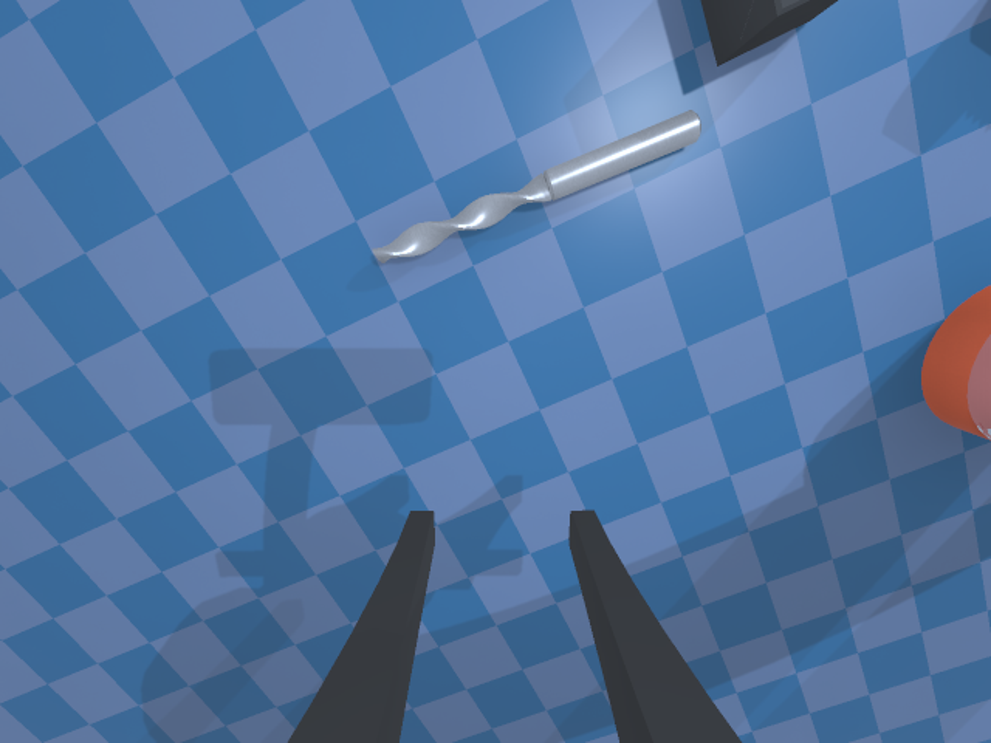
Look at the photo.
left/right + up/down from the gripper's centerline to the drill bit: 16 mm right; 93 mm up
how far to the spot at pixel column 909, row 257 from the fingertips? approximately 162 mm
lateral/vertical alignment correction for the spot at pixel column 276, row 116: 68 mm left; 113 mm up
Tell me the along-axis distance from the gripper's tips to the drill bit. approximately 34 mm
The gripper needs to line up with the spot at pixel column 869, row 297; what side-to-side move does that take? 128 mm right
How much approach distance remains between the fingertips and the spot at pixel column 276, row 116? approximately 43 mm
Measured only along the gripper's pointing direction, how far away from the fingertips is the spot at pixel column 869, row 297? approximately 43 mm
